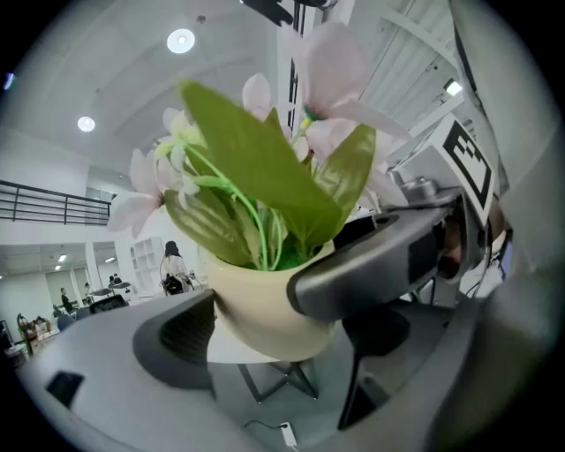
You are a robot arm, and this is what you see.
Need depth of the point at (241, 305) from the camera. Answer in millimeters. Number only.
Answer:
93
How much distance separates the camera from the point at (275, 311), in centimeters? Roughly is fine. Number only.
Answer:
8
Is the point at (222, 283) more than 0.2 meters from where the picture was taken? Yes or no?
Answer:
no
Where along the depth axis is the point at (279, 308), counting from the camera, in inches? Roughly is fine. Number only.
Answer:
3
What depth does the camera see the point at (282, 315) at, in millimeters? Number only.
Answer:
84
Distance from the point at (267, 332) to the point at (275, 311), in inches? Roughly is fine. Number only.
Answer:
1
